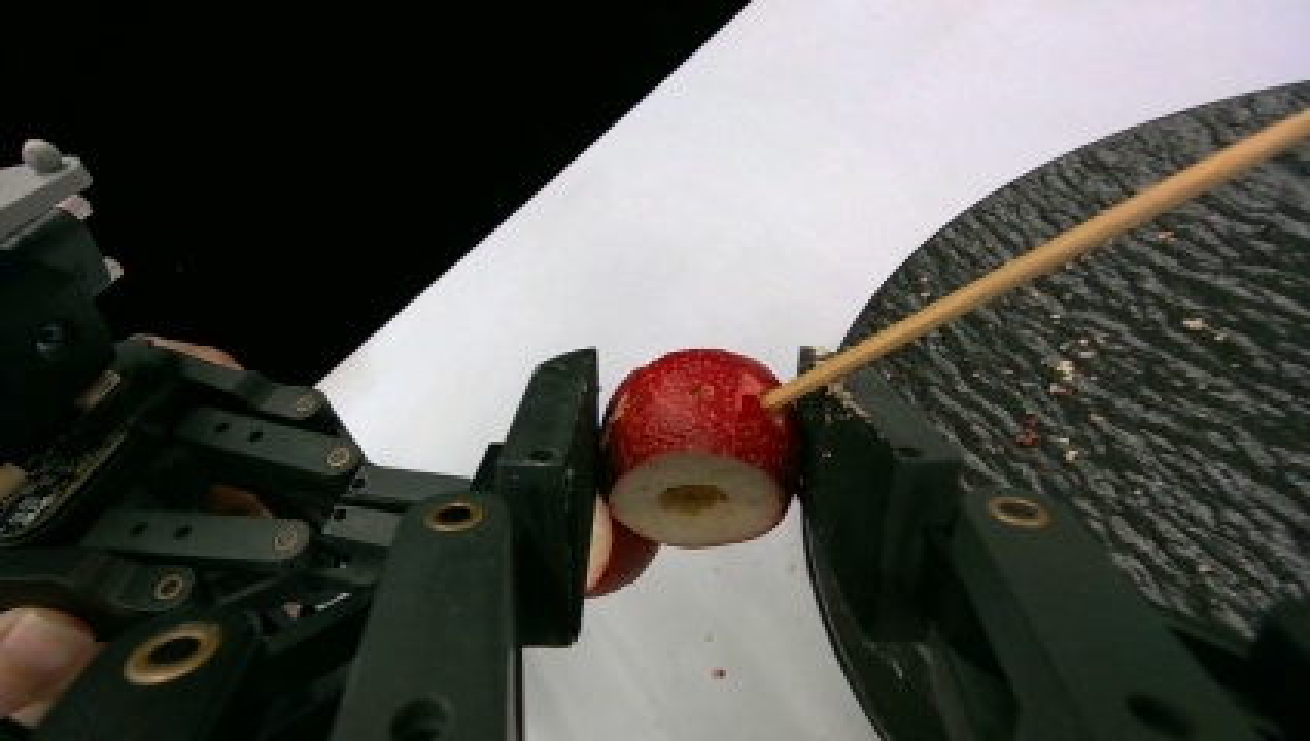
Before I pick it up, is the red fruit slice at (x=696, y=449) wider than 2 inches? no
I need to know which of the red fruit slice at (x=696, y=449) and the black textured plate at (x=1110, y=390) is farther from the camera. the black textured plate
